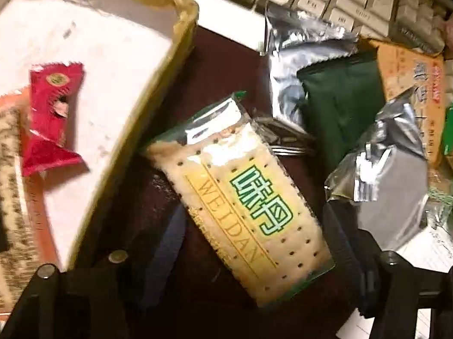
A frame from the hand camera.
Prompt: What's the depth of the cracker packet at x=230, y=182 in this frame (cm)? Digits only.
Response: 11

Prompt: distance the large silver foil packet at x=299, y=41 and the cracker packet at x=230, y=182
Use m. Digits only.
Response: 0.08

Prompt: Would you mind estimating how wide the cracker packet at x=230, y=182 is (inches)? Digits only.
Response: 2

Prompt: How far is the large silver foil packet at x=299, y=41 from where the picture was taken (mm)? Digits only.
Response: 137

